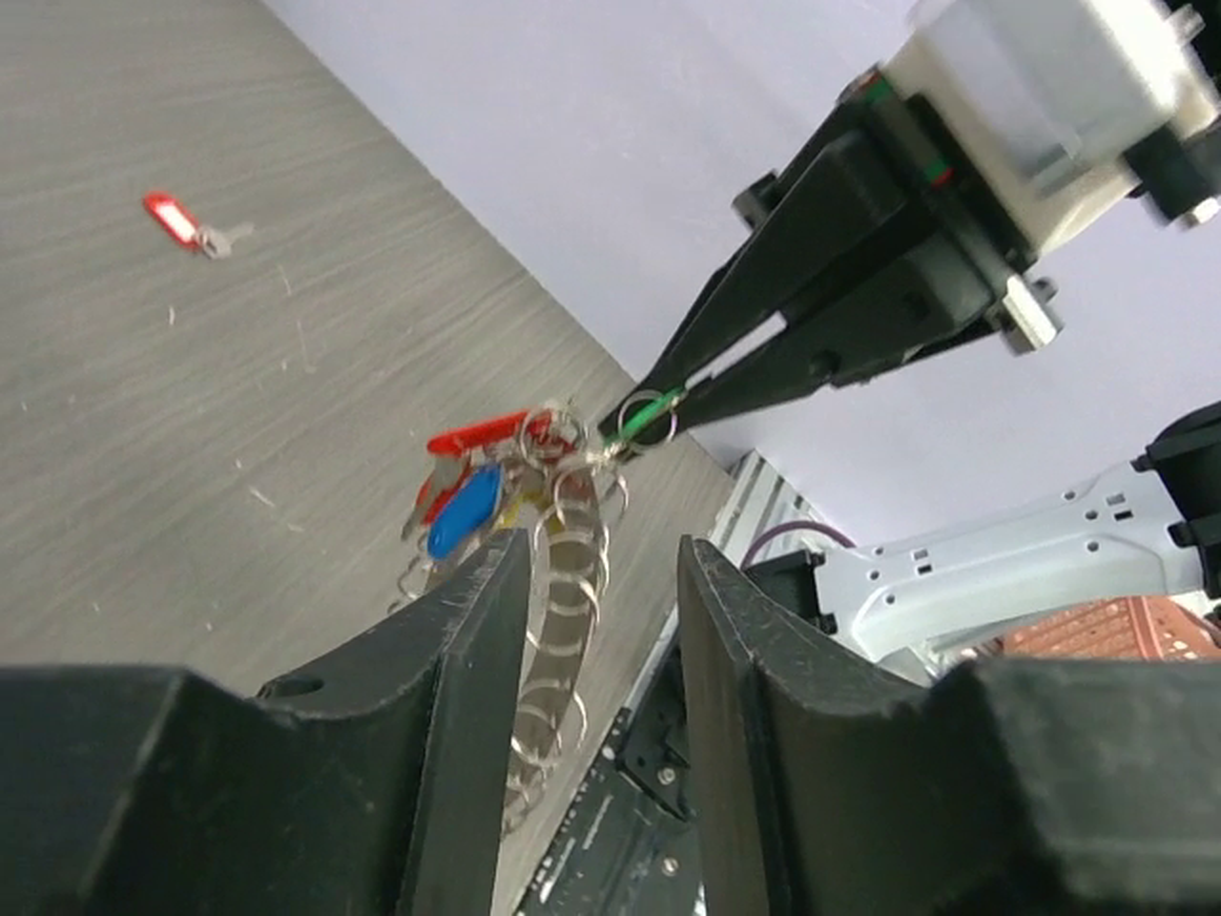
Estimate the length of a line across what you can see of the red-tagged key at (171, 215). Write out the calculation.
Real span ≈ 5.0 cm
Edge pixels: (148, 192), (200, 244)
Span in the image = √((200 − 148)² + (244 − 192)²) = 74 px
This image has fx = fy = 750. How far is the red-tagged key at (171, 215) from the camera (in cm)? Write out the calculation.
Distance = focal length × real span ÷ span in the image = 750 × 5.0 ÷ 74 = 50.7 cm
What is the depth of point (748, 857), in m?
0.072
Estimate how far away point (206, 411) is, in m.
0.457
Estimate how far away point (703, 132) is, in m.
0.656
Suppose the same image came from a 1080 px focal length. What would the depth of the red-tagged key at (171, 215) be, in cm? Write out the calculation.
Distance = focal length × real span ÷ span in the image = 1080 × 5.0 ÷ 74 = 73.0 cm
